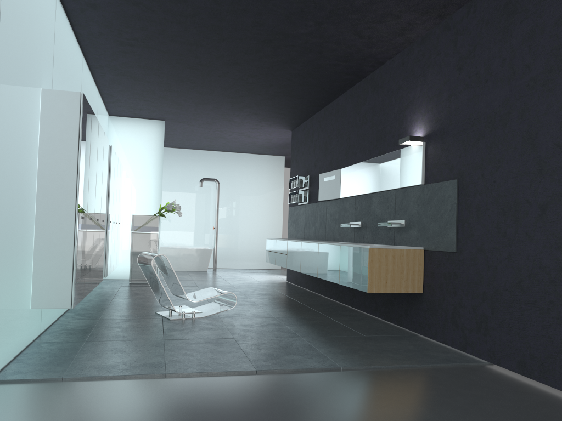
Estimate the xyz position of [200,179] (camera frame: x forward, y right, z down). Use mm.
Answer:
(15507, -2562, -1326)

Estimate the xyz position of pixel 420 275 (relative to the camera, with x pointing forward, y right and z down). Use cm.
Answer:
(595, 171, 67)

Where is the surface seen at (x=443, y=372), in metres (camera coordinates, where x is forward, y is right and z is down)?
(4.43, 1.48, 1.38)

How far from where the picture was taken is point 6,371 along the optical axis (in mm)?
3923

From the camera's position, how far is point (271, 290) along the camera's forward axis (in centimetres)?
1019

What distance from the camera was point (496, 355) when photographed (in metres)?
4.65

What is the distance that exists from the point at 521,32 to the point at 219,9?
325 cm

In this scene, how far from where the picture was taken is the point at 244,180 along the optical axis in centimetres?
1585

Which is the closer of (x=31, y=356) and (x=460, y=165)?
(x=31, y=356)

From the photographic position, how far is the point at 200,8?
5.68 m

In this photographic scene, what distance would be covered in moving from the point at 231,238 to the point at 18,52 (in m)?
11.8

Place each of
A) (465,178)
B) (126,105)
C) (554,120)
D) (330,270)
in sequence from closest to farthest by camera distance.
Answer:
(554,120), (465,178), (330,270), (126,105)

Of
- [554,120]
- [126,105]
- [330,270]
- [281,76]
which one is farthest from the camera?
[126,105]

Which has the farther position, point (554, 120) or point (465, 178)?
point (465, 178)

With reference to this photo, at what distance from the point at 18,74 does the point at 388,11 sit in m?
3.92

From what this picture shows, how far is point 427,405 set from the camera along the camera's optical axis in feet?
11.6

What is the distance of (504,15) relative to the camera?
4.74 m

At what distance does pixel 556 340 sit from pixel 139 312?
17.1ft

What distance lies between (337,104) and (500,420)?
6845 millimetres

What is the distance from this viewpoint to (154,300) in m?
8.20

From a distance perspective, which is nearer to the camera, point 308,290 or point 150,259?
point 150,259

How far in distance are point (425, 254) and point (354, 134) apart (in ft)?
10.00

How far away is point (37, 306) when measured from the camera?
4.86 metres
